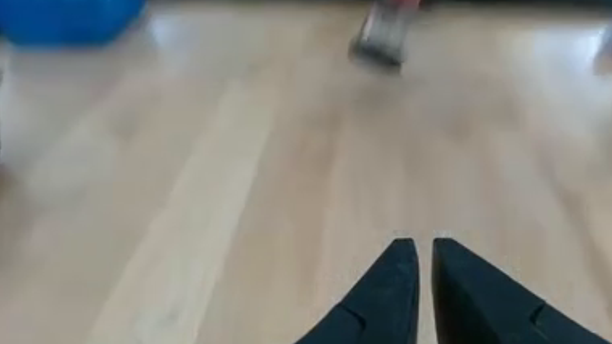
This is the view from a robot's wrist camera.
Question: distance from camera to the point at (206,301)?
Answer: Around 25.1 centimeters.

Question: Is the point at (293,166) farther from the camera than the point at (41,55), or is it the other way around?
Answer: The point at (41,55).

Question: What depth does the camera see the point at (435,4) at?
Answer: Around 60.8 centimeters.

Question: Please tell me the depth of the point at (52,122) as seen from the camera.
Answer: Around 39.8 centimeters.

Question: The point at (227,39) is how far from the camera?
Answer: Around 53.0 centimeters.

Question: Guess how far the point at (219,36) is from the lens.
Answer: Around 53.4 centimeters.

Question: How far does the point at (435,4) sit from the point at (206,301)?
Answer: Around 48.6 centimeters.

